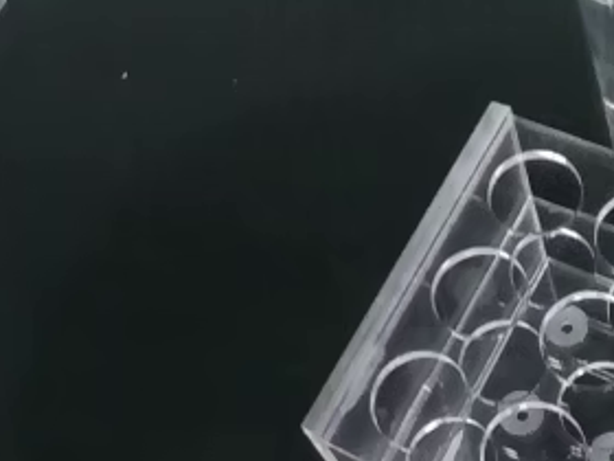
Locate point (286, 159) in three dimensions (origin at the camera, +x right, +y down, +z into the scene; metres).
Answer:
(-0.006, -0.020, 0.379)

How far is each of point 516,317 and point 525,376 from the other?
15 millimetres

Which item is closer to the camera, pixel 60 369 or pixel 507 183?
pixel 507 183

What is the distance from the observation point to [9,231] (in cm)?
39.1

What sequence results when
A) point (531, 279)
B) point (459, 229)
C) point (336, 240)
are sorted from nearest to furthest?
point (459, 229)
point (531, 279)
point (336, 240)

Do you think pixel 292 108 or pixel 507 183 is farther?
pixel 292 108

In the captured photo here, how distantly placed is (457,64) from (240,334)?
0.099m

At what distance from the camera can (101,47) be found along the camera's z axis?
41.7 cm

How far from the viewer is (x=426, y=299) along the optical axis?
27.7 cm

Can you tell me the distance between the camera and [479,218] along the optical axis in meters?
0.285

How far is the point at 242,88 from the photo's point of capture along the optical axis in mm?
395

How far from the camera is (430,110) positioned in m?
0.374

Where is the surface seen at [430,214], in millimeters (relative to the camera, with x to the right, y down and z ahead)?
(25, -3, 274)

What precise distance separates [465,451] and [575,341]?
3.8cm

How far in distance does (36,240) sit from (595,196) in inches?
6.56

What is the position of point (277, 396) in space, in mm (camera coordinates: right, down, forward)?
(-7, 42, 344)

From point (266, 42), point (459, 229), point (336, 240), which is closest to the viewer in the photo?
point (459, 229)

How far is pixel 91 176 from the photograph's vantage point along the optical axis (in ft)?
1.291

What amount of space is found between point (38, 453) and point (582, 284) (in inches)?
5.69

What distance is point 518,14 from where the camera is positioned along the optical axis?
0.382m

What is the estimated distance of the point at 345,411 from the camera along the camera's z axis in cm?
26.3

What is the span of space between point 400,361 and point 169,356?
99mm

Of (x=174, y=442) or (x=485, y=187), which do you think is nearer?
(x=485, y=187)
